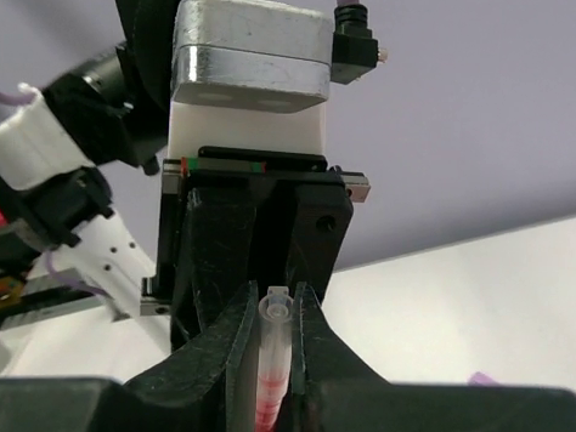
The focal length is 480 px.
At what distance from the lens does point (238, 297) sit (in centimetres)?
12.8

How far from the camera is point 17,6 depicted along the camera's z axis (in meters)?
0.606

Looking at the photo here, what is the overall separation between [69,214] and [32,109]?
0.489 feet

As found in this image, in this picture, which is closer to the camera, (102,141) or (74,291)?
(102,141)

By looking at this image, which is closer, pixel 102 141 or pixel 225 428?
pixel 225 428

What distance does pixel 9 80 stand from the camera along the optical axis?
0.659 m

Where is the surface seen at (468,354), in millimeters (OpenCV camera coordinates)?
(231, 178, 598)

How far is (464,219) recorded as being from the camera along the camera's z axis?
812mm

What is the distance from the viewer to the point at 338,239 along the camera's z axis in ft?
0.580

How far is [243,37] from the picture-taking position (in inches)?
4.94

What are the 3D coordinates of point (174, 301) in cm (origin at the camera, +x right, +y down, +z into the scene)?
(-4.9, 3.7, 20.4)

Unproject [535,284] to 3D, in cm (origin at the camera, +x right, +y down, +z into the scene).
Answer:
(34.5, 9.6, 65.2)

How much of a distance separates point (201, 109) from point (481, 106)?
2.063 feet

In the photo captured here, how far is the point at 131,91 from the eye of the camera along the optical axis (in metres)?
0.257

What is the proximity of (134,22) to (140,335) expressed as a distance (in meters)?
0.705

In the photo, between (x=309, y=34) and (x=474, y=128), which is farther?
(x=474, y=128)

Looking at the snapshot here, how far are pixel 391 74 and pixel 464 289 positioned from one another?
324 millimetres

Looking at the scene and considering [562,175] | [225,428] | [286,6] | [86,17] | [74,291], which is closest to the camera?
[225,428]

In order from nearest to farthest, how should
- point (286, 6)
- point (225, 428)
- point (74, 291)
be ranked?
point (225, 428)
point (286, 6)
point (74, 291)

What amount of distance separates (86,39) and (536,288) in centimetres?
69.0

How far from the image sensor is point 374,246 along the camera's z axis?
842mm

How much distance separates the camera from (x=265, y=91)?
131 mm

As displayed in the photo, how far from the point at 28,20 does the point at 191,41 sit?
0.613m
